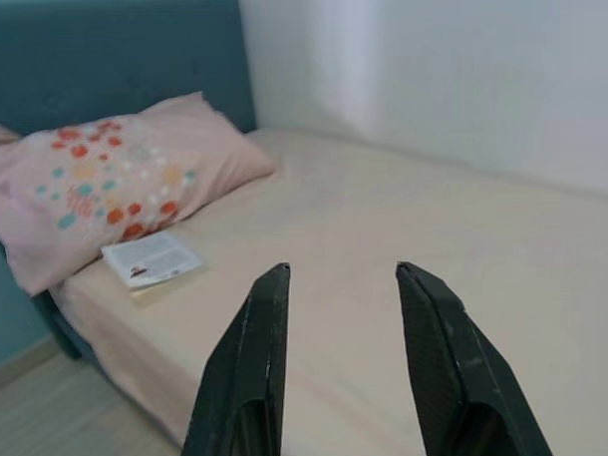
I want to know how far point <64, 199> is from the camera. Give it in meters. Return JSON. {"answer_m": 0.840}
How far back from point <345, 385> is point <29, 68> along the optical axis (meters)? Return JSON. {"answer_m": 0.364}
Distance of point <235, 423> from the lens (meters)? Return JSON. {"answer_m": 0.068}
